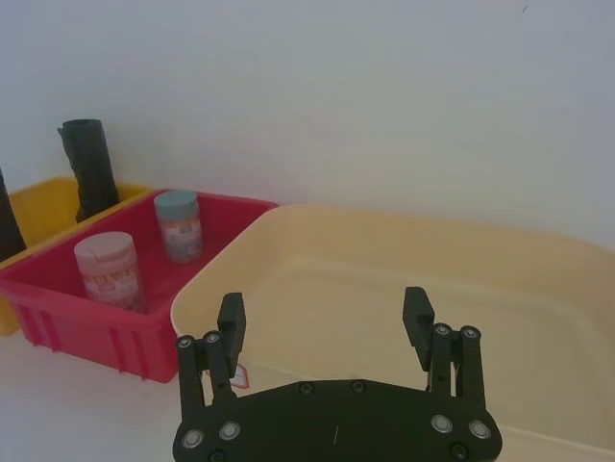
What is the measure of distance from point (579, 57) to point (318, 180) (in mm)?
275

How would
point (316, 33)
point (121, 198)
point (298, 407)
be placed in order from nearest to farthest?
point (298, 407)
point (316, 33)
point (121, 198)

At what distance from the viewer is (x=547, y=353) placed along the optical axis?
1.090ft

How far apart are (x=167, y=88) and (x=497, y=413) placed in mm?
483

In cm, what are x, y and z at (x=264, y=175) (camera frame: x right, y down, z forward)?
(-5.6, -6.9, 47.5)

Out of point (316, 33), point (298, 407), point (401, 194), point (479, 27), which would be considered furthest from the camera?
point (401, 194)

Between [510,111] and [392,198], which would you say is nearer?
[510,111]

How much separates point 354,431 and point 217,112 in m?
0.427

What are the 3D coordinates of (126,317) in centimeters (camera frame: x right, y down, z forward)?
(-13.4, 6.3, 27.6)

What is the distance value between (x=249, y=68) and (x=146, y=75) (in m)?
0.143

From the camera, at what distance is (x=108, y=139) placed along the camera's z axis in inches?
20.78

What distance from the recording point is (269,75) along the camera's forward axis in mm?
419

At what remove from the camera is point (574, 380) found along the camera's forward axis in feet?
1.007

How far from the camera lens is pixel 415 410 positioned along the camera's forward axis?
0.106 meters

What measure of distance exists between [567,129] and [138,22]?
47.8cm

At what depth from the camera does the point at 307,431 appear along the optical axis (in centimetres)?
10.2

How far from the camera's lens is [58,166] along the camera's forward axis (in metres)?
0.581

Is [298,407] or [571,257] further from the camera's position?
[571,257]

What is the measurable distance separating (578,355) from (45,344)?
47.5 cm

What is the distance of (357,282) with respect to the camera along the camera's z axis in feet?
1.421

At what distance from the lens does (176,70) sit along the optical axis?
453 millimetres

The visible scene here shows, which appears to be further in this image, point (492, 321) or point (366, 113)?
point (366, 113)

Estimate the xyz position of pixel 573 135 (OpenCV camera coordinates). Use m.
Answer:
(0.249, -0.090, 0.352)
